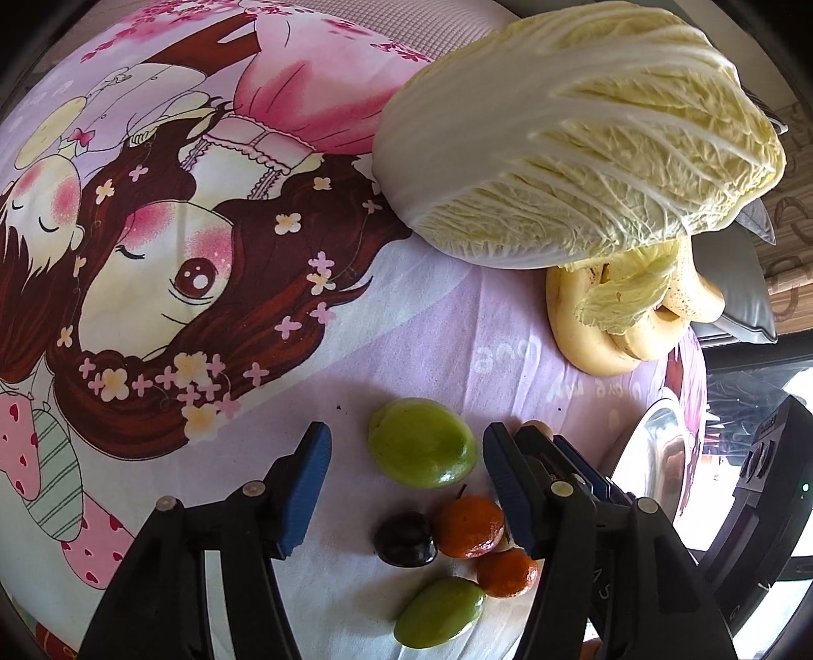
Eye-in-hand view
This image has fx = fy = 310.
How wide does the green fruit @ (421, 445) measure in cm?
Roughly 4.7 centimetres
